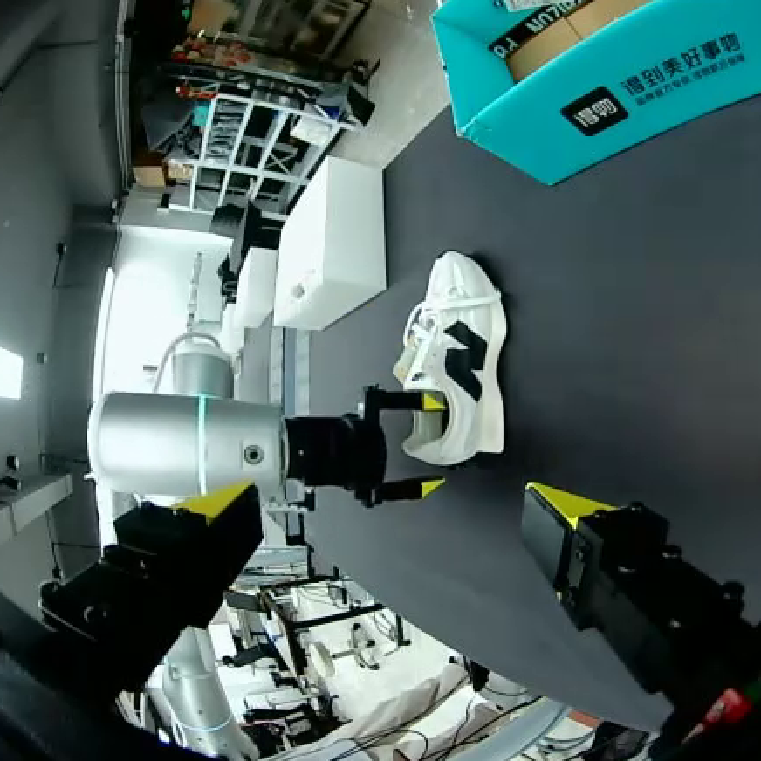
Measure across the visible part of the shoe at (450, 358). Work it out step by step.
True size ~ 27.9 cm
Edge pixels: (447, 465), (454, 252)
Size in the image = sqrt((454 - 447)**2 + (465 - 252)**2) = 213 px
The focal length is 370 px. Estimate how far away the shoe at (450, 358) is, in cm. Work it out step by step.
Depth = focal length * true size / size in the image = 370 * 27.9 / 213 = 48.5 cm
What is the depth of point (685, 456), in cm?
24.8
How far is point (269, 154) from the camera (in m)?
3.80
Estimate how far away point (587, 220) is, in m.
0.35
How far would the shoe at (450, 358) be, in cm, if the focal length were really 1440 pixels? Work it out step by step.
Depth = focal length * true size / size in the image = 1440 * 27.9 / 213 = 188.6 cm
